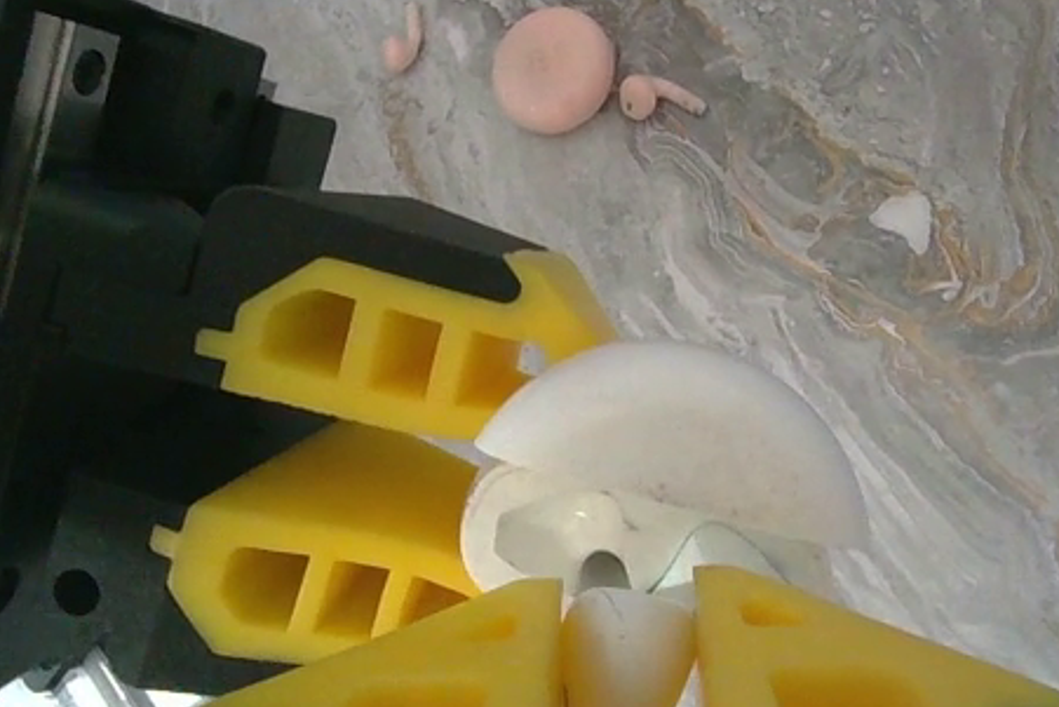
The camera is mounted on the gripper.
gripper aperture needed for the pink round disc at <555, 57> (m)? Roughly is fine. The pink round disc at <555, 57>: about 0.05 m.
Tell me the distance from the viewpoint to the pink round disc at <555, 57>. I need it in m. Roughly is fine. Around 0.35 m.
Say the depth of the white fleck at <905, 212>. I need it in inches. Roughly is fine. 12 in from the camera.
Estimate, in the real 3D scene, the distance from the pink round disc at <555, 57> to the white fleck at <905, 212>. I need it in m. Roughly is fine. Around 0.14 m, point to point.
